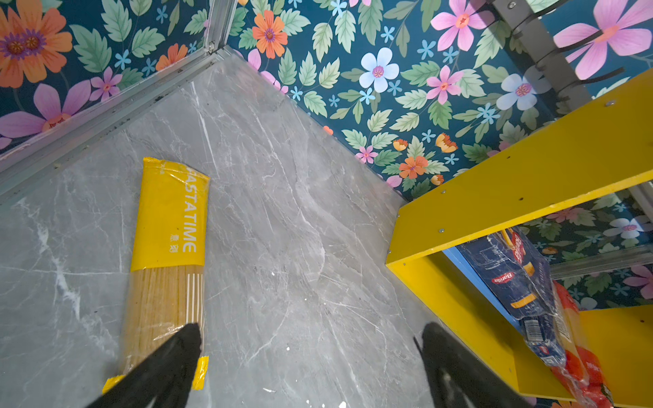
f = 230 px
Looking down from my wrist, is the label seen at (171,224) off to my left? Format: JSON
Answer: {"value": true}
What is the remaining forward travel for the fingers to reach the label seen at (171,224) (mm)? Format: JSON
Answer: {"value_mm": 193}
